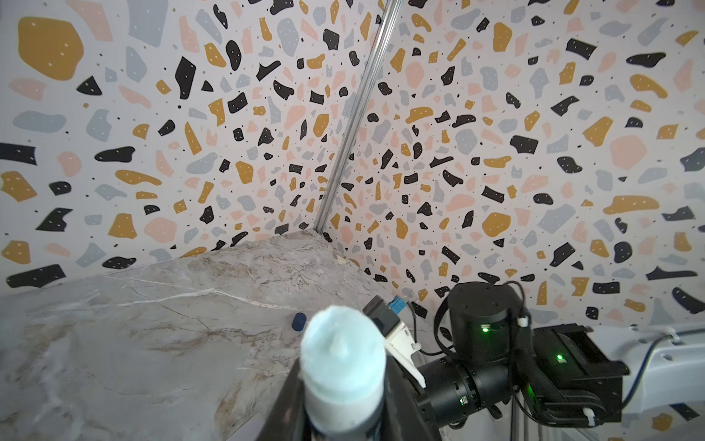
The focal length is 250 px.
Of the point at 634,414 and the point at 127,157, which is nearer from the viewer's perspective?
the point at 634,414

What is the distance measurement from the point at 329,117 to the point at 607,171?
2.151ft

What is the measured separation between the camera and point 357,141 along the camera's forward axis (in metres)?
0.81

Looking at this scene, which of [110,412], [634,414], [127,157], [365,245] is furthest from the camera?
[365,245]

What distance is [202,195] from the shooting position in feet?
1.78

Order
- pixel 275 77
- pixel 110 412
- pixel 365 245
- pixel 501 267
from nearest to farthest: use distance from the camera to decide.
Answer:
pixel 110 412 → pixel 275 77 → pixel 501 267 → pixel 365 245

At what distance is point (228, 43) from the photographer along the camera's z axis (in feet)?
1.44

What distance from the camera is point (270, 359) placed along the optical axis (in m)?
0.43

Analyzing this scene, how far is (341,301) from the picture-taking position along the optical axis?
0.63 meters

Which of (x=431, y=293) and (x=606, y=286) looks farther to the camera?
(x=431, y=293)

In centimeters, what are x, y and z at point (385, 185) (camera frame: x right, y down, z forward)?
(12.0, -13.8, 77.9)

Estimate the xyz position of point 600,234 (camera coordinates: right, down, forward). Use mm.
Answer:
(544, 3, 530)

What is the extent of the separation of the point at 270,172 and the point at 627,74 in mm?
785

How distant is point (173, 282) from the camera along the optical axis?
0.49 meters

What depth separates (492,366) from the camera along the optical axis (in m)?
0.25

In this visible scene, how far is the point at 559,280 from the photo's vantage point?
22.73 inches

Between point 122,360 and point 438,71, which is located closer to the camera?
point 122,360

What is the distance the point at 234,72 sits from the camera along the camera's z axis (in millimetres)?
470

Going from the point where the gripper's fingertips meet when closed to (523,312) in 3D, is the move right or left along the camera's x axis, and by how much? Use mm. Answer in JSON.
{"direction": "right", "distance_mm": 169}

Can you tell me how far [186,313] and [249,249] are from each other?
0.23 m

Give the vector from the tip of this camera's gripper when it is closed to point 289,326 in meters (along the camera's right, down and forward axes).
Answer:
(-0.119, 0.128, 0.411)

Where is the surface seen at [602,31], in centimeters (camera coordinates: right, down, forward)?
(50.9, -37.7, 49.6)

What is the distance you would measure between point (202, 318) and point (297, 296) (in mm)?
197

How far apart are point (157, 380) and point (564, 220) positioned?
32.30 inches

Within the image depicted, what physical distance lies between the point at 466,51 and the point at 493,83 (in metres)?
0.10

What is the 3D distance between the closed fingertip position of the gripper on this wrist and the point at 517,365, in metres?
0.24

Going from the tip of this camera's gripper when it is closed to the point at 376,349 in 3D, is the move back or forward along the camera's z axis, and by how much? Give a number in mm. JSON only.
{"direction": "back", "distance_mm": 23}
